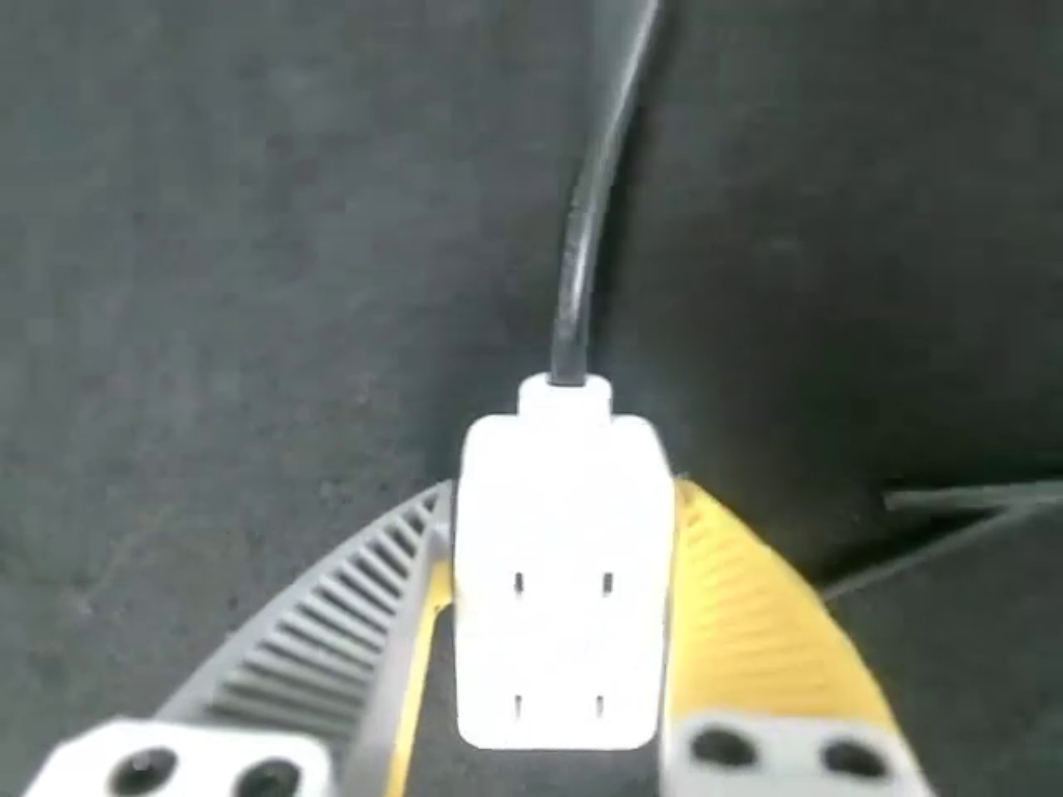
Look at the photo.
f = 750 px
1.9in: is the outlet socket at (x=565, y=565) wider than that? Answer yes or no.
No
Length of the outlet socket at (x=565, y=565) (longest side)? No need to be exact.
5cm
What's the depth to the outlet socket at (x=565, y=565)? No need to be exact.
9cm
